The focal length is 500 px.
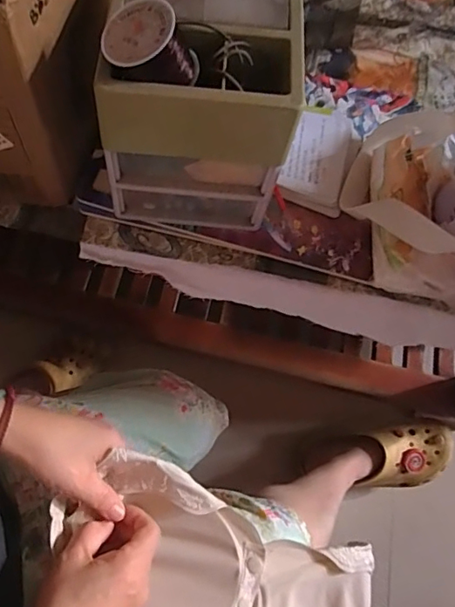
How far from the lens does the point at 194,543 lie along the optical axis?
428 mm

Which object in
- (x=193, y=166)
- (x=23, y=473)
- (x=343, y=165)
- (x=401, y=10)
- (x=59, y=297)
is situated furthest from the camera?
(x=59, y=297)

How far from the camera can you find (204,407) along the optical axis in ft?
1.961

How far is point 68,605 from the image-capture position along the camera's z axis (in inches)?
13.25

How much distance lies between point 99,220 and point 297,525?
35.4 centimetres

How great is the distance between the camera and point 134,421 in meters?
0.524

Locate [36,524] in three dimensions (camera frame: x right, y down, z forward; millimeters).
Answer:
(-171, 192, 435)

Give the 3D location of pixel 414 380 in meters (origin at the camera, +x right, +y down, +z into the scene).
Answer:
(0.285, 0.116, 0.818)

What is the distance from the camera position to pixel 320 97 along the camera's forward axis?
0.517 m

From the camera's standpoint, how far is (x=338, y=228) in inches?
18.22

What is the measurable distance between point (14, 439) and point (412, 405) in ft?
2.228

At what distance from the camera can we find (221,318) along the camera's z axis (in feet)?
2.626

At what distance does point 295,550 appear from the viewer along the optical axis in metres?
0.453

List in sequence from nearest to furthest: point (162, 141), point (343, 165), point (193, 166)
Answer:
1. point (162, 141)
2. point (193, 166)
3. point (343, 165)

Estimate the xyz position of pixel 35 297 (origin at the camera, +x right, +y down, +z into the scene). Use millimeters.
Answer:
(-317, -13, 785)

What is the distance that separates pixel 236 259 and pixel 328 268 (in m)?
0.080

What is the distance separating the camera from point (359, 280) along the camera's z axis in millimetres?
445

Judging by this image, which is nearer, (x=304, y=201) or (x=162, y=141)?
(x=162, y=141)

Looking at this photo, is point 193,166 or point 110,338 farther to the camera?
point 110,338

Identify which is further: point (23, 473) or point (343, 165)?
point (343, 165)

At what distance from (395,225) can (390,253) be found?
0.081 feet

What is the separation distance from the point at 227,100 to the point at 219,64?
0.033 meters

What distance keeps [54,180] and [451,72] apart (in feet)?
1.448
